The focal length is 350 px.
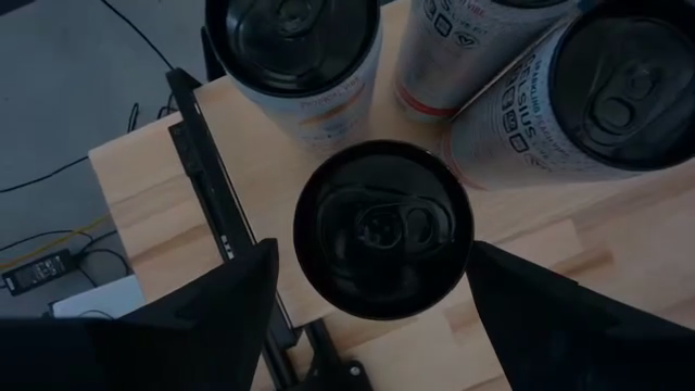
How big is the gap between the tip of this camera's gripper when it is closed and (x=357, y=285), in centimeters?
1.1

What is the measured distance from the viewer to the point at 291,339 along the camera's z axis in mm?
240

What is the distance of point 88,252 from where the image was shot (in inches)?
49.58

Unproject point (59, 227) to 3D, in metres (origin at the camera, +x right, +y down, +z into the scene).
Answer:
(-1.066, 0.105, 1.276)

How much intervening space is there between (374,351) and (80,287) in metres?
1.301

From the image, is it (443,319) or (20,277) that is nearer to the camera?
(443,319)

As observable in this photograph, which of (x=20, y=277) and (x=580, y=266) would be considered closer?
(x=580, y=266)

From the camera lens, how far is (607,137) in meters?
0.107

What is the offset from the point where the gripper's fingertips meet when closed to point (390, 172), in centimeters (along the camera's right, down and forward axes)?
(0.3, -2.8, 0.3)

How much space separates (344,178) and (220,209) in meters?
0.147

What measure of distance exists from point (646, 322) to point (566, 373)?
0.017 meters

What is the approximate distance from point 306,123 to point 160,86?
4.482ft

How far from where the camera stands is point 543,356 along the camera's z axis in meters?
0.073

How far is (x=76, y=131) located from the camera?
1.276 meters

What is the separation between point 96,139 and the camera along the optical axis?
50.11 inches

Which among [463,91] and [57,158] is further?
[57,158]

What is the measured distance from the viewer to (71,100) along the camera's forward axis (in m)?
1.276

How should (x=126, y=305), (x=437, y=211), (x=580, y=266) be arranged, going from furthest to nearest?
(x=126, y=305), (x=580, y=266), (x=437, y=211)

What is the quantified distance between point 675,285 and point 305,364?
0.433 m

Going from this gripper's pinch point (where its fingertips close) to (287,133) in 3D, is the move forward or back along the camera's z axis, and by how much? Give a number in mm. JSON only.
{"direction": "forward", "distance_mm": 56}

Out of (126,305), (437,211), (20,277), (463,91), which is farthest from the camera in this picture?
(20,277)

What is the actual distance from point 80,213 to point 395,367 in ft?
4.460

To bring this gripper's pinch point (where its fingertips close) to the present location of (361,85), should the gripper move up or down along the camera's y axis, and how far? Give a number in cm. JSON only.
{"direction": "up", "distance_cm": 5.8}

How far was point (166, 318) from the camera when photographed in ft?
0.194

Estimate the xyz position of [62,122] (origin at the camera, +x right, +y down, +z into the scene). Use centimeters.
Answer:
(-105.6, -28.2, 127.8)

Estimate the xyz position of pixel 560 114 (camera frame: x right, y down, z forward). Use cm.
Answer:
(6.5, -2.6, 10.7)

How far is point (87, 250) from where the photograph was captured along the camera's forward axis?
1.255m
